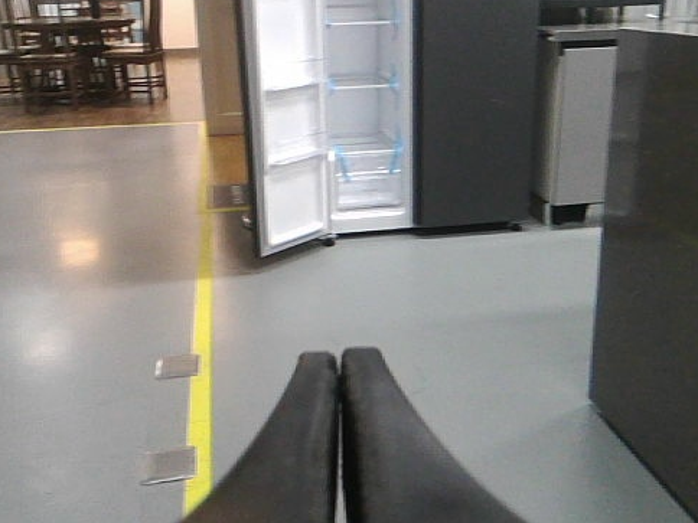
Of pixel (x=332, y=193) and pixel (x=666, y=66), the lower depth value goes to pixel (x=666, y=66).
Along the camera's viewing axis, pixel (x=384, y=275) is 2.5 metres out.
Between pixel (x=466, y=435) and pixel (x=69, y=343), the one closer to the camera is pixel (x=466, y=435).
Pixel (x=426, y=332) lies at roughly 2.1 metres from the camera.
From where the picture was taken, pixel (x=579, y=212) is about 3.0 metres away.
